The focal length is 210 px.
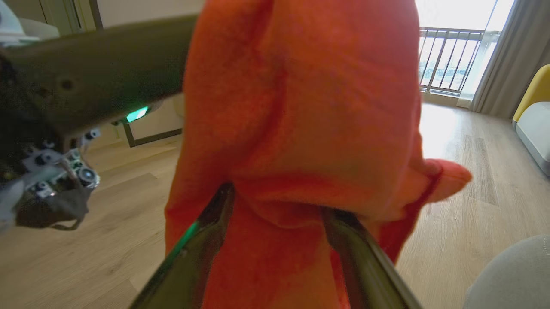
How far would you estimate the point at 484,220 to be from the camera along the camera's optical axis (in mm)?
848

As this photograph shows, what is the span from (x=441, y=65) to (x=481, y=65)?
39.0cm

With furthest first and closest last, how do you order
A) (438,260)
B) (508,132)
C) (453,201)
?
(508,132) > (453,201) > (438,260)

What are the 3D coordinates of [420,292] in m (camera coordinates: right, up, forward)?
(0.402, -0.383, 0.572)

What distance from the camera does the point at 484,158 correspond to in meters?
1.37

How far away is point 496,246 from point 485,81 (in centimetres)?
247.7

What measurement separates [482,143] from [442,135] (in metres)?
0.29

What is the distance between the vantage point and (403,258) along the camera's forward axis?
0.67 metres

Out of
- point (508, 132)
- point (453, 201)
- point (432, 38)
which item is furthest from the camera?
point (432, 38)

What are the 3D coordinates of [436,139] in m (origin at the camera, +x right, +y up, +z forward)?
(1.229, 0.112, 1.596)

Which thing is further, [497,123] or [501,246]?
[497,123]

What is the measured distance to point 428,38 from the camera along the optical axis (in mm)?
2557

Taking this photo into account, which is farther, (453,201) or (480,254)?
(453,201)

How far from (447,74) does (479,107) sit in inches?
20.76

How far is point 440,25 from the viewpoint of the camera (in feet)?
8.08

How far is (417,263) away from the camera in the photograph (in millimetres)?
662

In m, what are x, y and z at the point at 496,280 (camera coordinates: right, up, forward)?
(0.406, -0.232, 0.365)

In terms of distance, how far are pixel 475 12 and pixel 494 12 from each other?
18.5 centimetres

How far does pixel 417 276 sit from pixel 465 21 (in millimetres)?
3070

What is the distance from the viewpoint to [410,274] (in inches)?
24.68

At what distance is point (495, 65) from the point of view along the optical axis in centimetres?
219.2

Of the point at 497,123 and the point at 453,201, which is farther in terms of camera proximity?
the point at 497,123

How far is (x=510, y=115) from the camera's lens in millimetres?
2213
